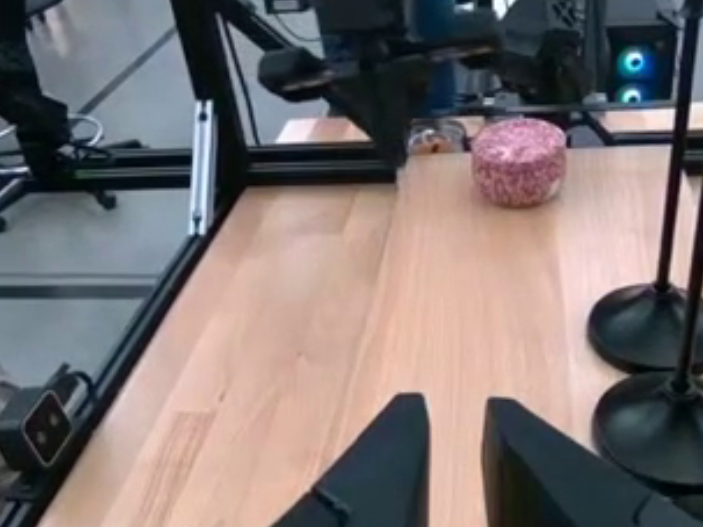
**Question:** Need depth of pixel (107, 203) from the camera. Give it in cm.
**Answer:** Somewhere near 275.4cm.

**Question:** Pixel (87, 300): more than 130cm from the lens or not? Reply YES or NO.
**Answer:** YES

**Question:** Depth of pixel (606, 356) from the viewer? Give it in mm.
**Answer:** About 560mm.

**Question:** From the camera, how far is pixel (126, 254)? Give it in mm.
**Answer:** It's roughly 2464mm from the lens.

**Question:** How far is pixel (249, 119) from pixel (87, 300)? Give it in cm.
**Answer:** Close to 152.5cm.

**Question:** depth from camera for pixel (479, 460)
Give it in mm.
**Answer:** Estimated at 509mm.

